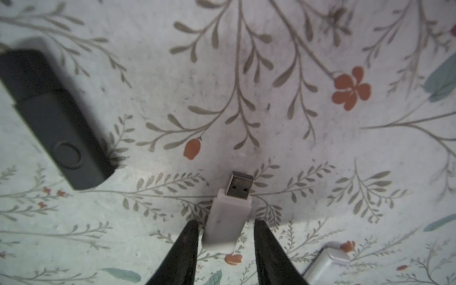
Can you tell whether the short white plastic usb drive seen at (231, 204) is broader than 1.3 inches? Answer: no
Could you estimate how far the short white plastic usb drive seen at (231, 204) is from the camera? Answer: 3.3 inches
